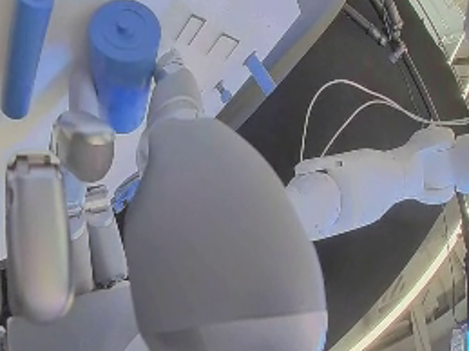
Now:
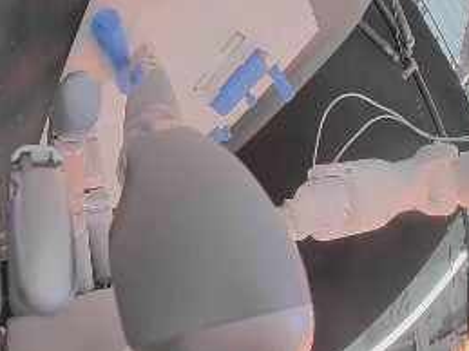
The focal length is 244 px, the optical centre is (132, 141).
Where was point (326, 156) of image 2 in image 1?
[314, 149]
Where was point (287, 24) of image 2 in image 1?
[263, 8]
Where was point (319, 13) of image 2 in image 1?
out of view
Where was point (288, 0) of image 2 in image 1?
out of view
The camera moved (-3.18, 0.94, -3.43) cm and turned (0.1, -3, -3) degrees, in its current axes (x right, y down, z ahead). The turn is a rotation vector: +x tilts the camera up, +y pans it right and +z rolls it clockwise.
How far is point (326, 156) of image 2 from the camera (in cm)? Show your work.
Match in image 1: (314, 149)
Lens distortion: too large to triangulate
Estimated depth ≈ 65.5 cm
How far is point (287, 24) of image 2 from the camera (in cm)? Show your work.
Match in image 1: (263, 8)
Lens distortion: too large to triangulate
Estimated depth ≈ 23.4 cm
